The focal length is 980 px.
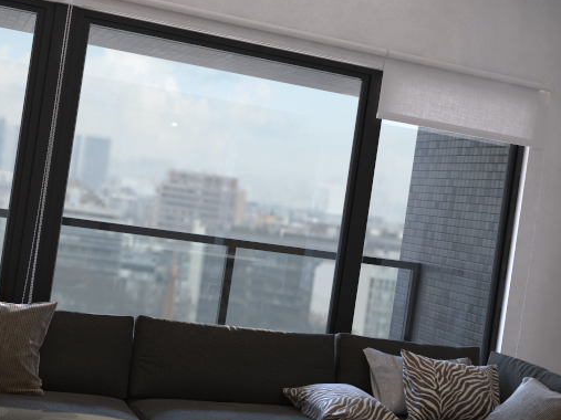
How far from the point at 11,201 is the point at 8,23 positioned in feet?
2.71

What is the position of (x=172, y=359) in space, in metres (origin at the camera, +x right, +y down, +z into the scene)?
(-0.47, 0.65, 4.28)

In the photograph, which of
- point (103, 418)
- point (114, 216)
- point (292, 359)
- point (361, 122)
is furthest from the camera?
point (361, 122)

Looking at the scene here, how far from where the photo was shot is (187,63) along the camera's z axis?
4878 millimetres

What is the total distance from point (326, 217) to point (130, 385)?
146cm

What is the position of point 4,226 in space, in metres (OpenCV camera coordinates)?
(-1.28, 0.07, 4.63)

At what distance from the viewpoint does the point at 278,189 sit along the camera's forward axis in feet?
16.6

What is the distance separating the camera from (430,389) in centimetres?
434

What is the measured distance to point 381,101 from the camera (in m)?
5.13

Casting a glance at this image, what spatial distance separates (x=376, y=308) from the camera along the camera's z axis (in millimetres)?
5272

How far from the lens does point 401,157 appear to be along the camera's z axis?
5280 millimetres

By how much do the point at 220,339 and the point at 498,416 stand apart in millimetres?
1257

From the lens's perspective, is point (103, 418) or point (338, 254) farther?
point (338, 254)

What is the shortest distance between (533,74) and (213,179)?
192 cm

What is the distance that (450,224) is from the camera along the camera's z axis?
5.40 m

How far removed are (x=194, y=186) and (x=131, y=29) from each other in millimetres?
821

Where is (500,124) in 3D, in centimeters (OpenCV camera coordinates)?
(121, -47, 537)

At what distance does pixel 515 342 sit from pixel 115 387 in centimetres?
239

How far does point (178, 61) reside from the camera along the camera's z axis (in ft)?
15.9

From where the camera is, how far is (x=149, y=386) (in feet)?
13.9

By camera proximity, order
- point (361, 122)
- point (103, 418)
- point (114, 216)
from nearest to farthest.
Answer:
point (103, 418) < point (114, 216) < point (361, 122)

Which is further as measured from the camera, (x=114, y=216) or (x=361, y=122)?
(x=361, y=122)

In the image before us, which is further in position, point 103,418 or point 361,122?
point 361,122
